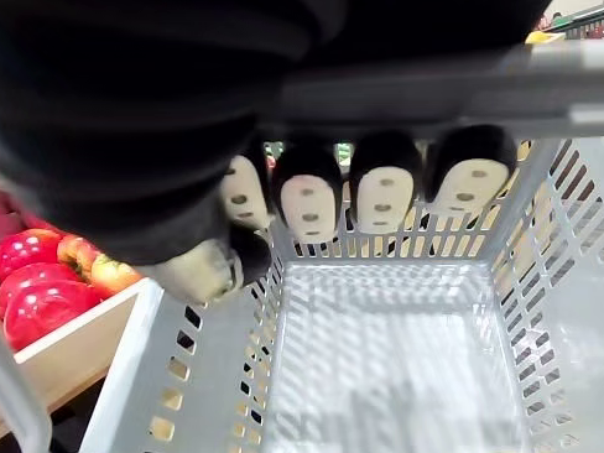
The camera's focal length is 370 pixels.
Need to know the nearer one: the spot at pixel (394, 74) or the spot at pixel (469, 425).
The spot at pixel (394, 74).
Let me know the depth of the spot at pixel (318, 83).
2.8 inches.
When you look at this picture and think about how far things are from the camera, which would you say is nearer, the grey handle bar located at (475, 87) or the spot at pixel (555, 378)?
The grey handle bar located at (475, 87).
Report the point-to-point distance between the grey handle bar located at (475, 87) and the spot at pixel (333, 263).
13.1 inches.
